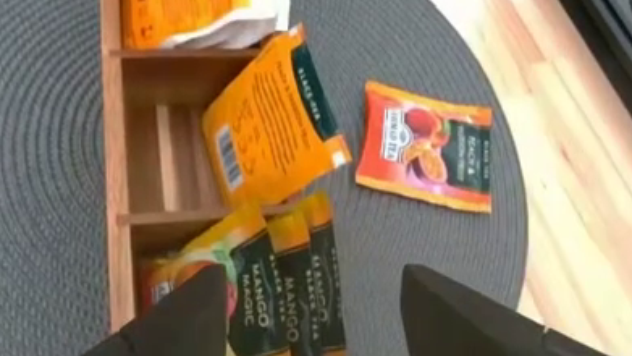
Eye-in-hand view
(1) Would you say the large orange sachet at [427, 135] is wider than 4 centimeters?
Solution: yes
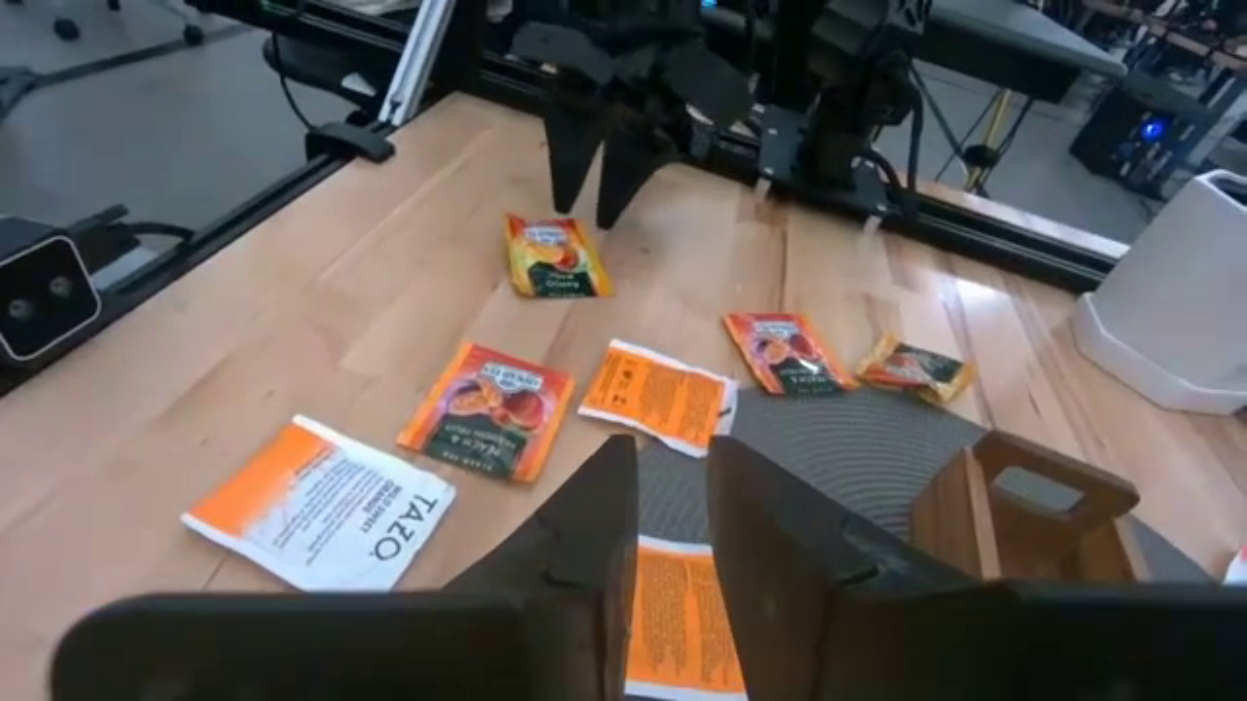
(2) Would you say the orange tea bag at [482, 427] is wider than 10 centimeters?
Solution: no
